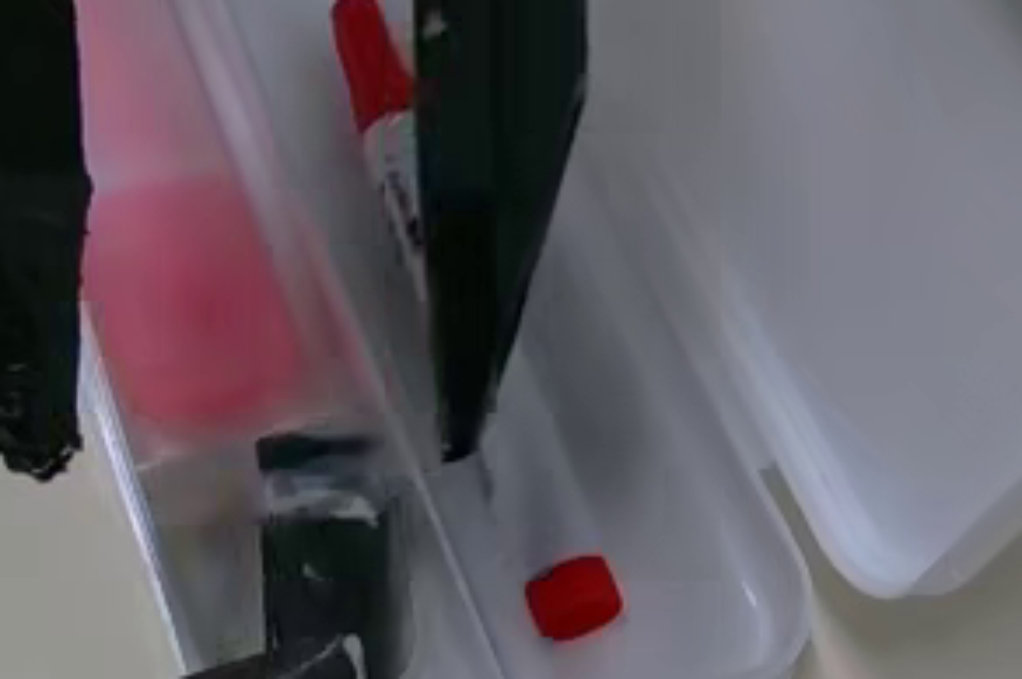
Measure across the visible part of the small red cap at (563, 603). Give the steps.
Real span ≈ 1.3 cm
Endpoints: (534, 618), (613, 579)
Span in the image = √((613 − 534)² + (618 − 579)²) = 88 px
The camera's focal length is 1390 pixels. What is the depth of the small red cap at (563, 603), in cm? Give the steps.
Distance from the camera = focal length × real span / span in the image = 1390 × 1.3 / 88 = 20.5 cm
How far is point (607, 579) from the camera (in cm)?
20.4
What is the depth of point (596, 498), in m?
0.213
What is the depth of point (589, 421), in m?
0.219
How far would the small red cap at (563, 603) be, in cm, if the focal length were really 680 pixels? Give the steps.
Distance from the camera = focal length × real span / span in the image = 680 × 1.3 / 88 = 10.0 cm
